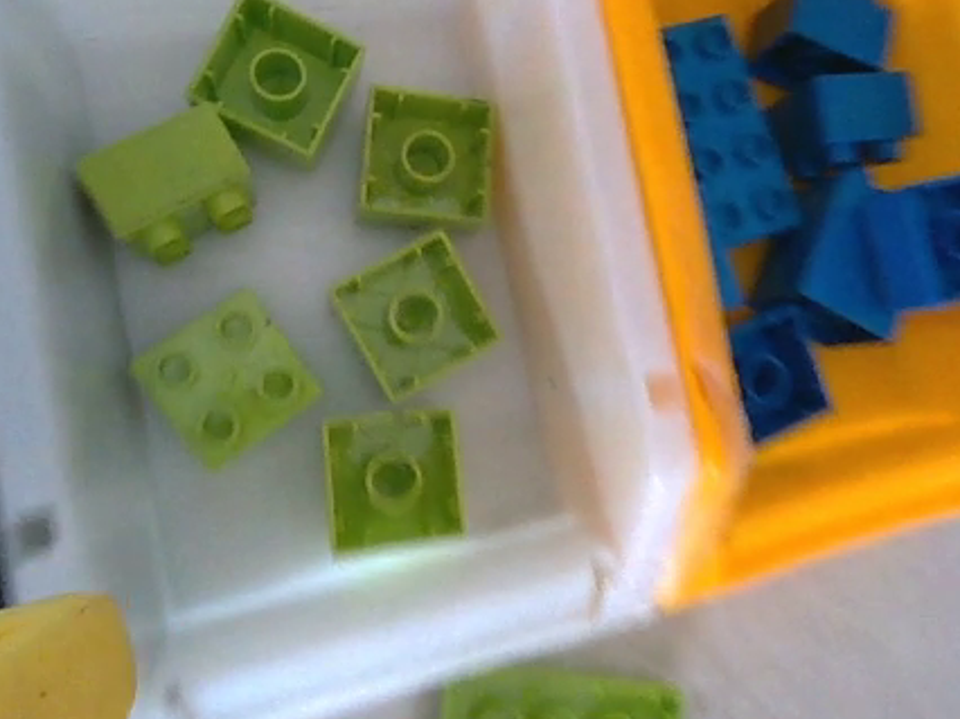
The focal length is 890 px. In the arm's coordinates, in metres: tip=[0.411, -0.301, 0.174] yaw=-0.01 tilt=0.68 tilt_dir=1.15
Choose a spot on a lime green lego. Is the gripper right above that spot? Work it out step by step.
Lime green lego: at (228, 382)
Where the gripper would land: (406, 534)
Error right in the picture ≈ -0.041 m
Error up in the picture ≈ 0.036 m
Picture right, in the arm's axes = (cos(yaw), sin(yaw)) = (cos(-0.01), sin(-0.01)) = (1.000, -0.010)
Picture up, in the arm's axes = (-sin(yaw), cos(yaw)) = (0.010, 1.000)
Move = error right × picture right + error up × picture up = -0.041 × (1.000, -0.010) + 0.036 × (0.010, 1.000) = (-0.041, 0.036) m
Goal = tip + move = (0.411, -0.301) + (-0.041, 0.036) = (0.370, -0.265) m
Distance to move = √((-0.041)² + 0.036²) = 0.055 m
Lined up (within 0.02 m)? 0.055 ≥ 0.02, so no
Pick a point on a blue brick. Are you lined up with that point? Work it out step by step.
Blue brick: at (780, 382)
Where the gripper would land: (406, 534)
Error right in the picture ≈ 0.099 m
Error up in the picture ≈ 0.037 m
Picture right, in the arm's axes = (cos(yaw), sin(yaw)) = (cos(-0.01), sin(-0.01)) = (1.000, -0.010)
Picture up, in the arm's axes = (-sin(yaw), cos(yaw)) = (0.010, 1.000)
Move = error right × picture right + error up × picture up = 0.099 × (1.000, -0.010) + 0.037 × (0.010, 1.000) = (0.099, 0.036) m
Goal = tip + move = (0.411, -0.301) + (0.099, 0.036) = (0.510, -0.265) m
Distance to move = √(0.099² + 0.036²) = 0.105 m
Lined up (within 0.02 m)? 0.105 ≥ 0.02, so no
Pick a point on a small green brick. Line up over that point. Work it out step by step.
Small green brick: at (413, 312)
Where the gripper would land: (406, 534)
Error right in the picture ≈ 0.000 m
Error up in the picture ≈ 0.054 m
Picture right, in the arm's axes = (cos(yaw), sin(yaw)) = (cos(-0.01), sin(-0.01)) = (1.000, -0.010)
Picture up, in the arm's axes = (-sin(yaw), cos(yaw)) = (0.010, 1.000)
Move = error right × picture right + error up × picture up = 0.000 × (1.000, -0.010) + 0.054 × (0.010, 1.000) = (0.001, 0.054) m
Goal = tip + move = (0.411, -0.301) + (0.001, 0.054) = (0.412, -0.247) m
Distance to move = √(0.001² + 0.054²) = 0.054 m
Lined up to begin with (within 0.02 m)? 0.054 ≥ 0.02, so no
